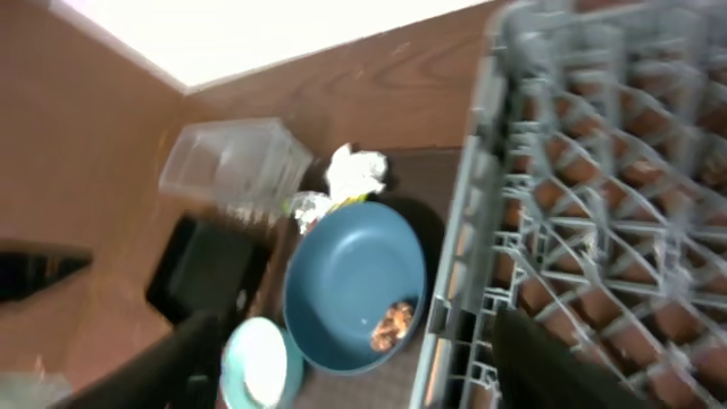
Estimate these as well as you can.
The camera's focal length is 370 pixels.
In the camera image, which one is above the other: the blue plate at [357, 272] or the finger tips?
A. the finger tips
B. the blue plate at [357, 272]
B

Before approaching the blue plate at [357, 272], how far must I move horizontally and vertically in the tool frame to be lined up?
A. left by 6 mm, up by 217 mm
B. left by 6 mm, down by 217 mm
B

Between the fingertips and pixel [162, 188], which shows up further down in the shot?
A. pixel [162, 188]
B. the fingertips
B

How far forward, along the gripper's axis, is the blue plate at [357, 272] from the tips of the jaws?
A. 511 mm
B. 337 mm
B

